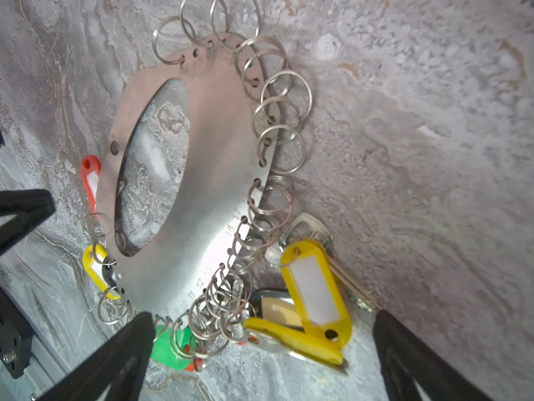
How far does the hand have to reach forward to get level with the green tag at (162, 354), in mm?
29
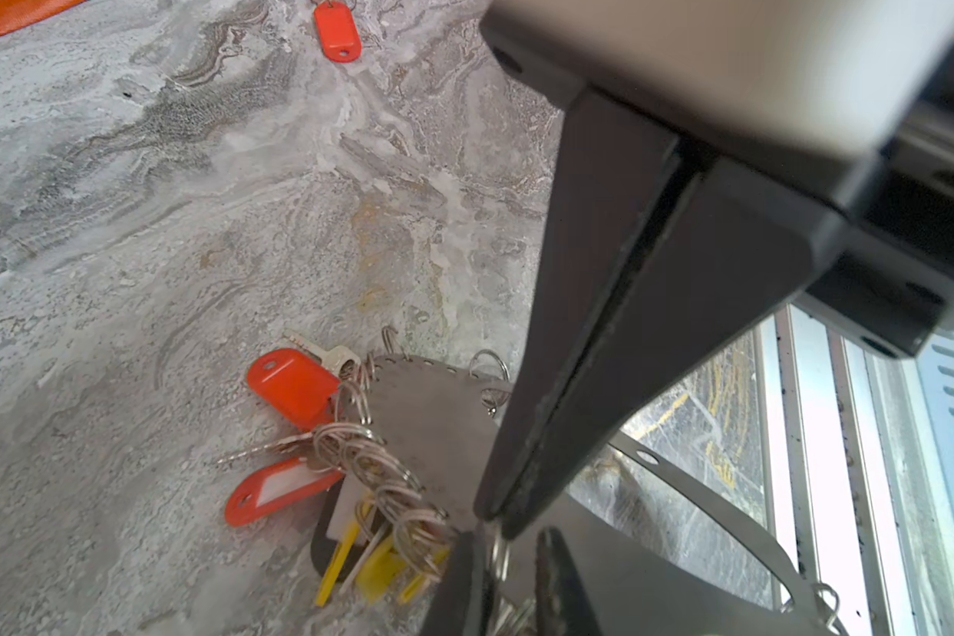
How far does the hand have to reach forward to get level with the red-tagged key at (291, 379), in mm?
103
